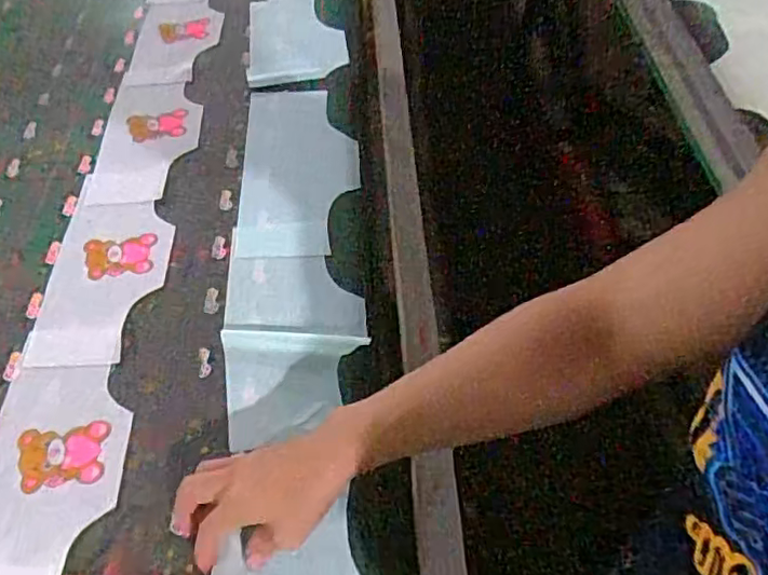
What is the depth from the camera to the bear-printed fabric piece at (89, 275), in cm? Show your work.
Edge pixels: (131, 204), (73, 367)
Real span parallel to the image plane ≈ 20.3 cm
Apparent span = √((131 − 73)² + (367 − 204)²) = 173 px
Focal length ≈ 630 px
Distance from the camera = focal length × real span / apparent span = 630 × 20.3 / 173 = 73.9 cm
